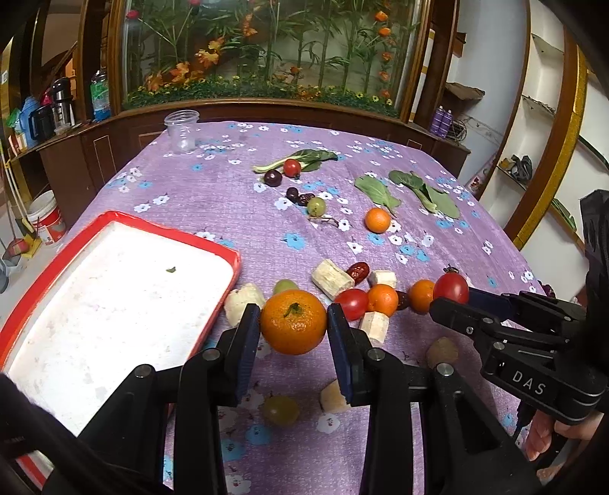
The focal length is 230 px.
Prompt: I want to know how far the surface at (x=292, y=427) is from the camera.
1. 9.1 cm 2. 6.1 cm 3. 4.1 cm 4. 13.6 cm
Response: 4

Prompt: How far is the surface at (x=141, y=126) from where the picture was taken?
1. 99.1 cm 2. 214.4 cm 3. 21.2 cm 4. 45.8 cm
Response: 1

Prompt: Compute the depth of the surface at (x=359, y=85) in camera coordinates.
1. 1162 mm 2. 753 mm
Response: 1

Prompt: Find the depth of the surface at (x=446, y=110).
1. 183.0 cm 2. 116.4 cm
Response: 2

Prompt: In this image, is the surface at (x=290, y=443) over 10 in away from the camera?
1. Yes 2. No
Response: 2

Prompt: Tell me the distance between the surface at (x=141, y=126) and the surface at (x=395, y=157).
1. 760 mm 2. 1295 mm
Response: 2

